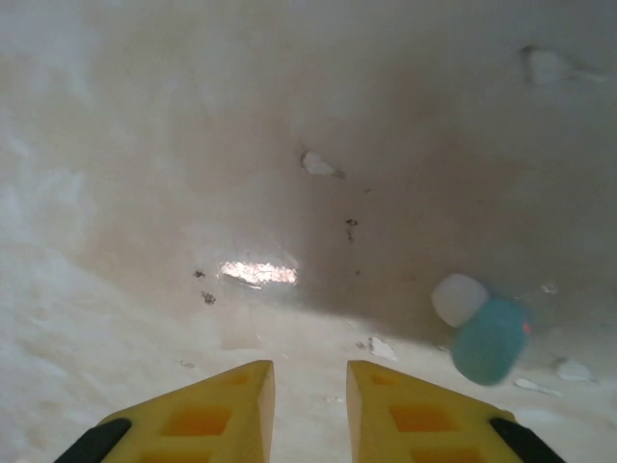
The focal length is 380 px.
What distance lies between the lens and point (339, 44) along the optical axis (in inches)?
3.27

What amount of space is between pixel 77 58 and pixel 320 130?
7.1 centimetres

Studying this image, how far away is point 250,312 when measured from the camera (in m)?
0.116

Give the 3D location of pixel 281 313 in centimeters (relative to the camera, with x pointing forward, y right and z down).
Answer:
(11.3, -0.8, 2.3)

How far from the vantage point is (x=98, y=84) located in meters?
0.103

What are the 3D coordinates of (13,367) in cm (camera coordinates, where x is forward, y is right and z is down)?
(16.2, -12.8, 5.7)

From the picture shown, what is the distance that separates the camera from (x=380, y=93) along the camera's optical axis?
84mm

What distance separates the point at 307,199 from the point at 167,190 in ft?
0.137

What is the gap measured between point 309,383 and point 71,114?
107 millimetres

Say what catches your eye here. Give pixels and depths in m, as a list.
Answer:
- table (193, 145): 0.101 m
- loose blue earbud (490, 340): 0.084 m

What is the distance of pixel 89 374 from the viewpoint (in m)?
0.149

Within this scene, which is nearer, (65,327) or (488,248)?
(488,248)

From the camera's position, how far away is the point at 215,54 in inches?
3.60

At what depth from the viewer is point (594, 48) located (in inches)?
2.80

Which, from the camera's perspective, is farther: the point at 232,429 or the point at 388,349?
the point at 388,349

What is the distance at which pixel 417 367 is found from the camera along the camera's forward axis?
0.348ft

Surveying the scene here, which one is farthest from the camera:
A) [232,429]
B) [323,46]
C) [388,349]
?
[388,349]

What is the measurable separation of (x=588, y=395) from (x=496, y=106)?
0.076 metres
